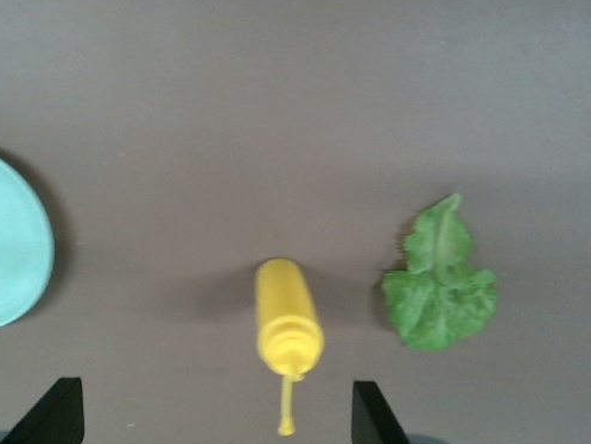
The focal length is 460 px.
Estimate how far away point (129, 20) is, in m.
0.408
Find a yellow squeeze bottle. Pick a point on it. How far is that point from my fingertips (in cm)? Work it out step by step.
Where the fingertips would meet: at (221, 391), depth ≈ 16.4 cm
Yellow squeeze bottle: at (290, 334), depth ≈ 33.4 cm
Forward = object depth - fingertip depth = 33.4 - 16.4 = 17.0 cm
Right of the fingertips ≈ 3.8 cm
Down from the fingertips ≈ 2.0 cm
Total distance = √(forward² + right² + down²) = √(17.0² + 3.8² + 2.0²) = 17.5 cm
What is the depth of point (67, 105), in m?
0.428
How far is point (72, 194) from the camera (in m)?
0.453
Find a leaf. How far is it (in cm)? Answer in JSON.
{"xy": [440, 299], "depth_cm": 47.5}
